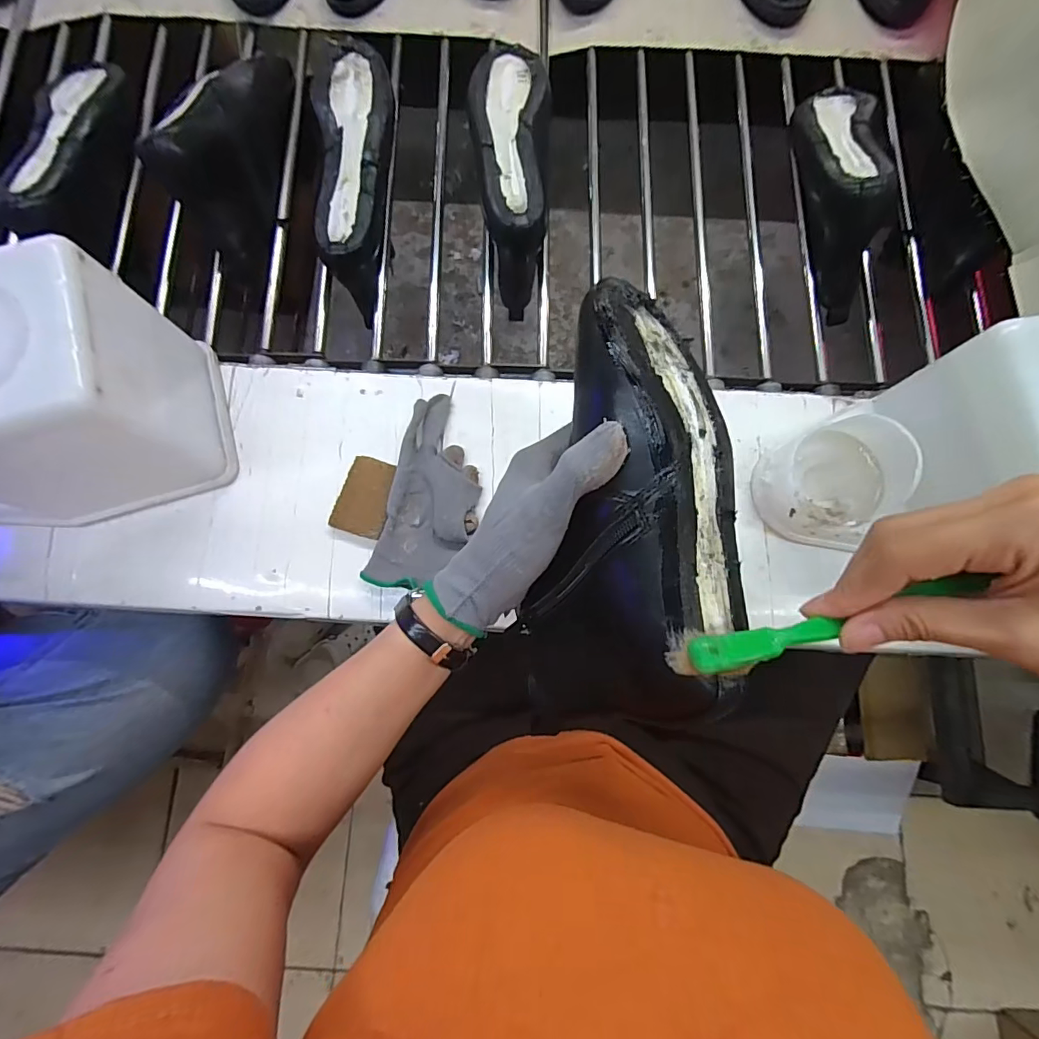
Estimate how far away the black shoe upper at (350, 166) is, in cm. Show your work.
Opposite edges: (367, 44), (365, 326)
True span ≈ 29.4 cm
Apparent span = √((367 - 365)² + (326 - 44)²) = 282 px
Focal length ≈ 500 px
Depth = focal length · true span / apparent span = 500 · 29.4 / 282 = 52.1 cm
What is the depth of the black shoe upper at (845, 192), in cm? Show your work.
Opposite edges: (809, 97), (845, 322)
True span ≈ 23.0 cm
Apparent span = √((845 - 809)² + (322 - 97)²) = 228 px
Depth = focal length · true span / apparent span = 500 · 23.0 / 228 = 50.4 cm
